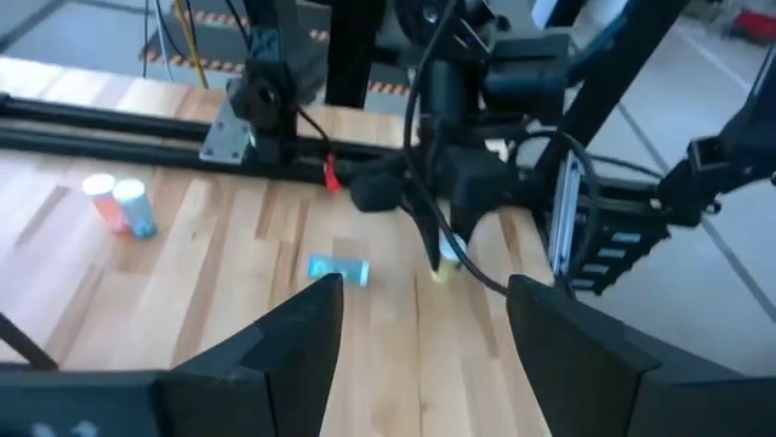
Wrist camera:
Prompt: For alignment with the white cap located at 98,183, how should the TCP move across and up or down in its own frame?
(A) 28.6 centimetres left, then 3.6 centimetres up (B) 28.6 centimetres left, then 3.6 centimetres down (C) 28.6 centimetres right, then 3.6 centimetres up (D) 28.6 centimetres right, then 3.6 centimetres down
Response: B

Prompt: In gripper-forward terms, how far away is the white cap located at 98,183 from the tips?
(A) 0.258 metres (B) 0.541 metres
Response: A

